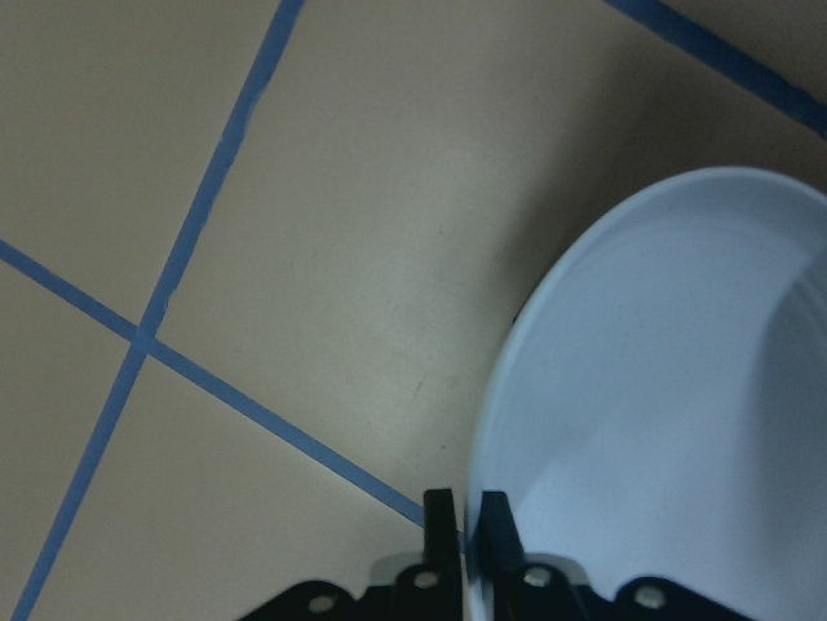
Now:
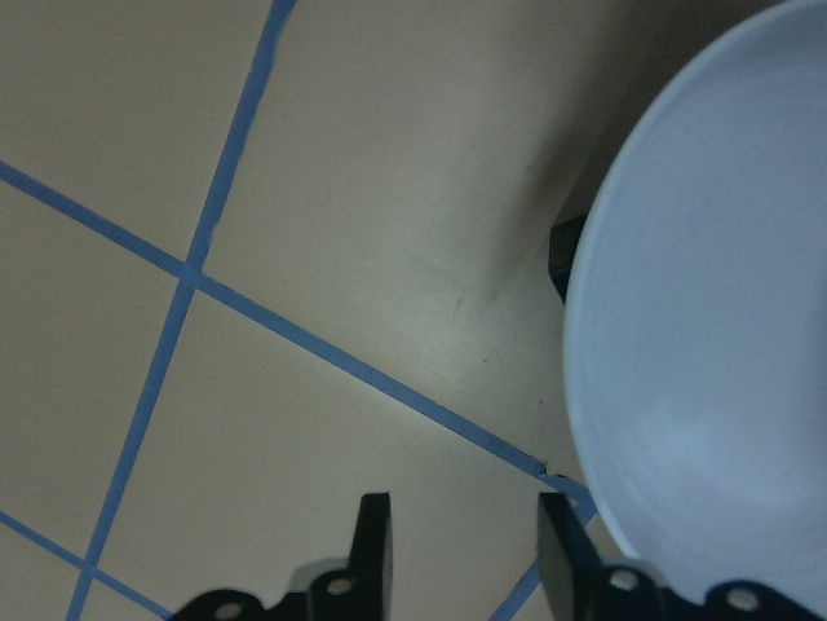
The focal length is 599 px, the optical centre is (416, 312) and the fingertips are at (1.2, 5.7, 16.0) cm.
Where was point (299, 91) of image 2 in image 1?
[268, 164]
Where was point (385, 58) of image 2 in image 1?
[358, 140]
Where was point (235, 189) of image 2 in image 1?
[196, 257]
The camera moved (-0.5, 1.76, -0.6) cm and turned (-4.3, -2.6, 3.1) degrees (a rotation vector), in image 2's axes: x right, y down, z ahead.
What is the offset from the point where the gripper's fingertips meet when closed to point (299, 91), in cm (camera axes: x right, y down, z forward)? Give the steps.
Match in image 1: (268, 164)
Lens distortion: small
Without the rotation = (268, 164) rotated by (4.3, 2.6, -3.1) degrees = (285, 125)
Disparity in y = 125 - 91 = 34 px
Pixels from centre = 125 - 312 = -187 px
Depth = (focal length × move down - pixels from centre × move ahead) / disparity = (599 × 1.76 - (-187) × (-0.6)) / 34 = (1054.24 - 112.2) / 34 = 942.04 / 34 = 27.7 cm
Right of the camera = (x - centre x) × depth / focal length = (299 - 416) × 27.7 / 599 = -5.4 cm
Down from the camera = (y - centre y) × depth / focal length = (91 - 312) × 27.7 / 599 = -10.2 cm
From the fingertips = (right, down, depth) - fingertips = (-5.4, -10.2, 27.7) - (1.2, 5.7, 16.0) = (-6.6, -15.9, 11.7) cm
Between the fingers? no
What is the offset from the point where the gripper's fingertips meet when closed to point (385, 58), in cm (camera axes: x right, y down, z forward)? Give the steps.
Match in image 1: (358, 140)
Lens distortion: small
Without the rotation = (358, 140) rotated by (4.3, 2.6, -3.1) degrees = (374, 94)
Disparity in y = 94 - 58 = 36 px
Pixels from centre = 94 - 312 = -218 px
Depth = (focal length × move down - pixels from centre × move ahead) / disparity = (599 × 1.76 - (-218) × (-0.6)) / 36 = (1054.24 - 130.8) / 36 = 923.44 / 36 = 25.7 cm
Right of the camera = (x - centre x) × depth / focal length = (385 - 416) × 25.7 / 599 = -1.3 cm
Down from the camera = (y - centre y) × depth / focal length = (58 - 312) × 25.7 / 599 = -10.9 cm
From the fingertips = (right, down, depth) - fingertips = (-1.3, -10.9, 25.7) - (1.2, 5.7, 16.0) = (-2.5, -16.6, 9.7) cm
Between the fingers? no
